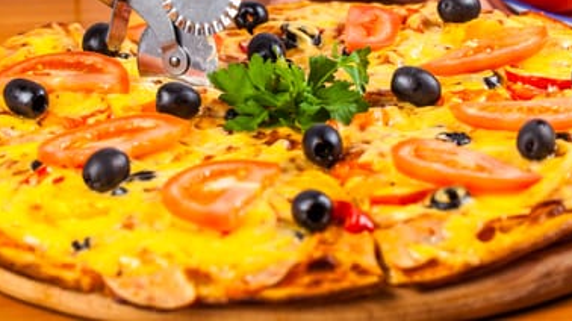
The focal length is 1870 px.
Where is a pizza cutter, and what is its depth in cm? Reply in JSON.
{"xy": [165, 0], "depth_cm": 79.1}
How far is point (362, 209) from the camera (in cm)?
73.0
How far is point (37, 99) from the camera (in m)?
0.814
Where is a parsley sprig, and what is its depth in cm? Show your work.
Position in the image: (294, 91)
Edges: (220, 97), (366, 84)
Span in pixels = √((366 − 220)² + (97 − 84)²) = 147 px
True span ≈ 6.4 cm
Distance = focal length × true span / span in pixels = 1870 × 6.4 / 147 = 81.4 cm
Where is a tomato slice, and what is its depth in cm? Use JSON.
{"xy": [528, 111], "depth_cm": 79.5}
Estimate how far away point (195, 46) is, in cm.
81.7
